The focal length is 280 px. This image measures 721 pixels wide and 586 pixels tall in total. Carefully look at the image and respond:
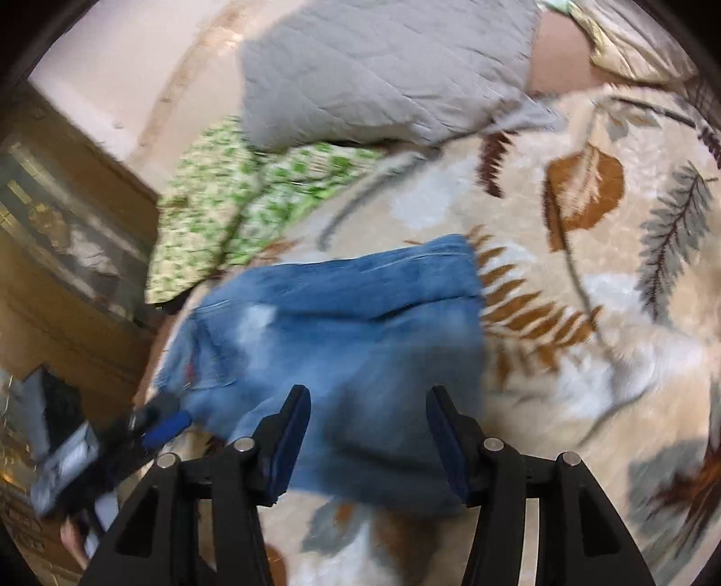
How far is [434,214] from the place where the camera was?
0.268 metres

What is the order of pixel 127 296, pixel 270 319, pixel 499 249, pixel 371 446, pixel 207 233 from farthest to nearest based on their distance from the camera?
1. pixel 127 296
2. pixel 207 233
3. pixel 270 319
4. pixel 499 249
5. pixel 371 446

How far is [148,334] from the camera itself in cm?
89.4

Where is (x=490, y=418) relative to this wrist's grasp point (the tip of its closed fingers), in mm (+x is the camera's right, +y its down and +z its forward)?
(76, 25, 20)

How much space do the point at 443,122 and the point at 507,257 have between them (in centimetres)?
20.9

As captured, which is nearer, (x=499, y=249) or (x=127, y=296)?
(x=499, y=249)

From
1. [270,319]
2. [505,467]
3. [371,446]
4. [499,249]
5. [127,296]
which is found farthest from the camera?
[127,296]

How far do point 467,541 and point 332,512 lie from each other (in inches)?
3.93

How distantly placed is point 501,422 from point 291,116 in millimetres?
498

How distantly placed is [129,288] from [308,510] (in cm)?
116.2

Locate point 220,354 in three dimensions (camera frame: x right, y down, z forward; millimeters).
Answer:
(-166, 42, 285)

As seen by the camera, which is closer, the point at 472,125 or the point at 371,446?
the point at 371,446

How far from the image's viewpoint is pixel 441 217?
0.261 m

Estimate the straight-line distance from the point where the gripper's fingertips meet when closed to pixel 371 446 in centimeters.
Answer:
4.8

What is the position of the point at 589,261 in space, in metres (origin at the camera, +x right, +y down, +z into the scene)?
(0.167, -0.042, 0.153)

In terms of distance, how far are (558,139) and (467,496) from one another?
13.86 inches

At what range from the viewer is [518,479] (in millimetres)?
55

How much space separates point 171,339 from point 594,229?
787 mm

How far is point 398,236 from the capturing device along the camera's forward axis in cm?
28.2

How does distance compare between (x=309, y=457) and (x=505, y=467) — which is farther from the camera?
(x=309, y=457)

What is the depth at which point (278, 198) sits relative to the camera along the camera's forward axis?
450mm

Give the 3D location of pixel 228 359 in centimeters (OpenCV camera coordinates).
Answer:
(-15.1, 4.5, 28.0)

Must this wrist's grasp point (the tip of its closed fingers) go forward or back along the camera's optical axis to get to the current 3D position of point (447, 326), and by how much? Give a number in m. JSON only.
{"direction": "forward", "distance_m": 0.042}

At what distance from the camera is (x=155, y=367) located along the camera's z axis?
0.551 meters

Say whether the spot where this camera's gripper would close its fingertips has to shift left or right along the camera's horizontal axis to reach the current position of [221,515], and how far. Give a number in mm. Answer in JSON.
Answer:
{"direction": "left", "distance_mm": 34}

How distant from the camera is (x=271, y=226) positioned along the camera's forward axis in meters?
0.452

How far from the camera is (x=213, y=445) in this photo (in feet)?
0.908
